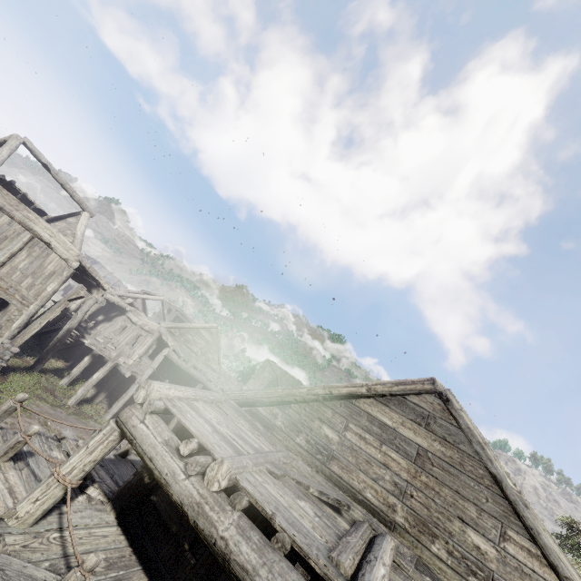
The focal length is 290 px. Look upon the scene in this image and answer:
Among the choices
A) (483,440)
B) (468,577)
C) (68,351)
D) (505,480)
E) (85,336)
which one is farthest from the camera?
(68,351)

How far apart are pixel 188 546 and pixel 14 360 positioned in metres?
15.4

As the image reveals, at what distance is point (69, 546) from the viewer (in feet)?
15.8

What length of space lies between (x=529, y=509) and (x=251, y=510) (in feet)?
16.2

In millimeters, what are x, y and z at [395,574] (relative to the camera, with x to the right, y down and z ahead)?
(1527, 4131, 4230)

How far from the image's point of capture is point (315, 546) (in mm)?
3727

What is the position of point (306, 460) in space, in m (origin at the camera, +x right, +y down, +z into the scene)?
(0.35, 3.71, 6.33)

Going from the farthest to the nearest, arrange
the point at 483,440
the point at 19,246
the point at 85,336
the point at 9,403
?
the point at 85,336 → the point at 19,246 → the point at 9,403 → the point at 483,440

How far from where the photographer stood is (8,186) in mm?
17688

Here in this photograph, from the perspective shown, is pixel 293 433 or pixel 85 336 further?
pixel 85 336

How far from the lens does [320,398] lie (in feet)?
22.8

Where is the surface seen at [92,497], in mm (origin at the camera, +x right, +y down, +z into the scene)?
(-4260, 4435, 6238)

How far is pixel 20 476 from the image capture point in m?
5.45

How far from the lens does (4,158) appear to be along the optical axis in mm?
13758

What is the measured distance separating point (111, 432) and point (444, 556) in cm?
608

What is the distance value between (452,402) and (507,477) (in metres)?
1.42

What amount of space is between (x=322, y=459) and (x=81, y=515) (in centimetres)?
474

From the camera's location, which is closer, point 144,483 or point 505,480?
point 505,480

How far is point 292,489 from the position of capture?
495cm

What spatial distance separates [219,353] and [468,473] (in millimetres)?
22729

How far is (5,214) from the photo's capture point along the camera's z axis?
12.7 m

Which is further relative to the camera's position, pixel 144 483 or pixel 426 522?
pixel 144 483

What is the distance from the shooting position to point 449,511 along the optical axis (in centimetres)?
516
